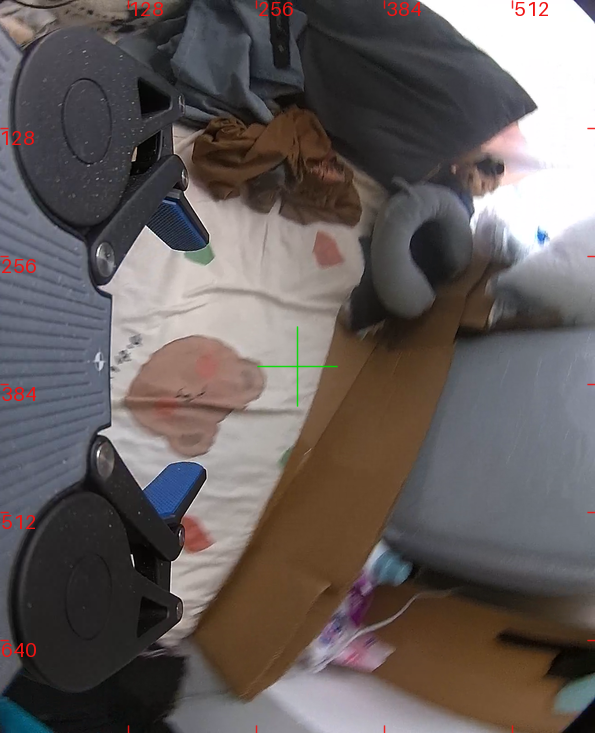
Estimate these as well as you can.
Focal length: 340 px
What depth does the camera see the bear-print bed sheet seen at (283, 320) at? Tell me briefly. 60.7 cm from the camera.
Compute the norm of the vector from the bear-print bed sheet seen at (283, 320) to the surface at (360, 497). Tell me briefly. Just about 33.4 cm.
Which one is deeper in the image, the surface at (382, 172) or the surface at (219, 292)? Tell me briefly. The farther one is the surface at (382, 172).
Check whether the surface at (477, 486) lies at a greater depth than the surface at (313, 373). no
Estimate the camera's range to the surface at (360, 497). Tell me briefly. I'd say 52.1 cm.
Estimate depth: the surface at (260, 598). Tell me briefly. Estimated at 44.4 cm.
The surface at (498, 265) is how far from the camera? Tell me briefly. The surface at (498, 265) sits about 63.7 cm away.
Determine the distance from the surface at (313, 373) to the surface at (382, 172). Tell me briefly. About 46.2 cm apart.
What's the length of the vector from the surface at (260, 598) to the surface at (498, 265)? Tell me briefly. Roughly 81.1 cm.
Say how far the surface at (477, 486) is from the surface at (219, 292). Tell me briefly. About 51.9 cm apart.
